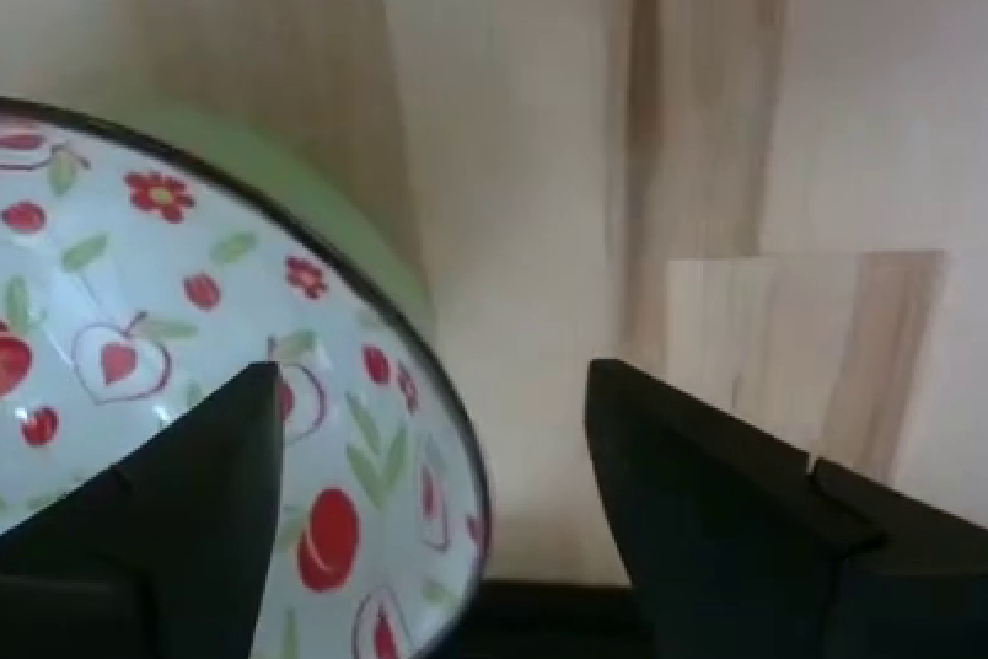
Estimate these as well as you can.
Left or right: which way must the jaws travel to line up with the patterned mini bowl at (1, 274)? -> left
